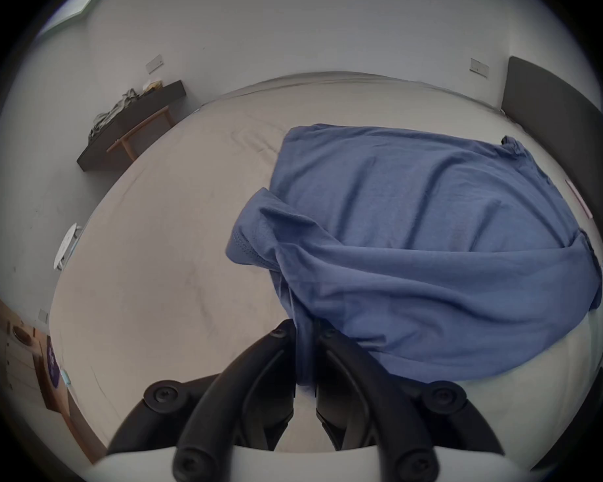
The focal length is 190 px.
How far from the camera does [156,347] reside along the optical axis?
121mm

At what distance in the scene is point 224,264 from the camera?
6.41 inches

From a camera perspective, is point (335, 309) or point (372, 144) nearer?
point (335, 309)

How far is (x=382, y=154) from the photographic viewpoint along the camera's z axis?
0.706 ft

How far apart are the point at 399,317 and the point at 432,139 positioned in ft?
0.96

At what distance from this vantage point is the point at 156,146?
0.49 metres

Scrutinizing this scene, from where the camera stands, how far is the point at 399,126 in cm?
28.6

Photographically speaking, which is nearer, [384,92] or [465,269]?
[465,269]

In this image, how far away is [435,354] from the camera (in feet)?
0.30

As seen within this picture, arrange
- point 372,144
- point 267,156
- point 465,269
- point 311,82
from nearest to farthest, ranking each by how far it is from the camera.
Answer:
point 465,269 → point 372,144 → point 267,156 → point 311,82

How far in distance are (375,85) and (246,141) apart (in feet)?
2.18

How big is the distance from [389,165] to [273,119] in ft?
1.01

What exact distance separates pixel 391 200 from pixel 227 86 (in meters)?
1.35

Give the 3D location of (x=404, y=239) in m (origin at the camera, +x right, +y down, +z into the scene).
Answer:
(0.087, -0.002, 0.142)

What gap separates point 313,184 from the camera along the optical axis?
8.00 inches

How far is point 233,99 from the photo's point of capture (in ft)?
2.24

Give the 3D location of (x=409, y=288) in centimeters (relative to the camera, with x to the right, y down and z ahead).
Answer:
(7.5, 3.3, 11.3)

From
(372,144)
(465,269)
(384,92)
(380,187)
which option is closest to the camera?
(465,269)

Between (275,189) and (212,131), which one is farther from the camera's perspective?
(212,131)

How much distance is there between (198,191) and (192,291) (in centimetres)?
15.6

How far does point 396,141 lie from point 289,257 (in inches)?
9.80

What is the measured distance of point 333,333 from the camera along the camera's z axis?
8.8cm

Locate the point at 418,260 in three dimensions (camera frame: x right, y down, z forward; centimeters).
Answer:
(8.8, 1.5, 12.1)
